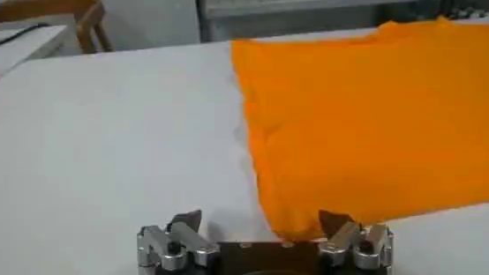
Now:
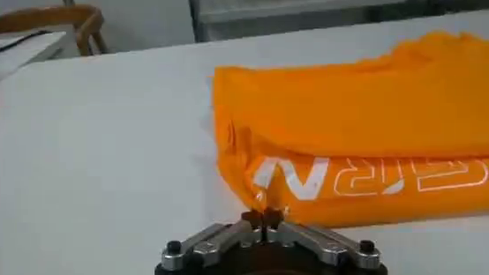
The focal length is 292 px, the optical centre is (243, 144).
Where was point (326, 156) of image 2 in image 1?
moved
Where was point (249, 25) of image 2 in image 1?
[255, 20]
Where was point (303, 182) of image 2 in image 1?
moved
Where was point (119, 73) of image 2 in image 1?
[124, 74]
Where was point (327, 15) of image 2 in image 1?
[336, 12]
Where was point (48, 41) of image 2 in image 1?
[47, 36]
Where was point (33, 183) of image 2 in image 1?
[30, 205]
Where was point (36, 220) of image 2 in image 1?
[33, 253]
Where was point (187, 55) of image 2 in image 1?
[196, 55]
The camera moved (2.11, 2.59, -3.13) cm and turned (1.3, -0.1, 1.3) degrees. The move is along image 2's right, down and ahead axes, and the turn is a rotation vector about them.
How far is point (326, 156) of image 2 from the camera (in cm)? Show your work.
Match in image 1: it moved, so can't triangulate
Estimated depth ≈ 27.9 cm
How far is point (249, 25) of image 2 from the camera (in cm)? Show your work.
Match in image 1: (255, 20)
Lens distortion: small
Without the rotation = (255, 20) rotated by (-1.3, 0.1, -1.3) degrees = (253, 27)
Shift in x = 253 - 249 = 4 px, too small to triangulate
Estimated depth ≈ 153.4 cm
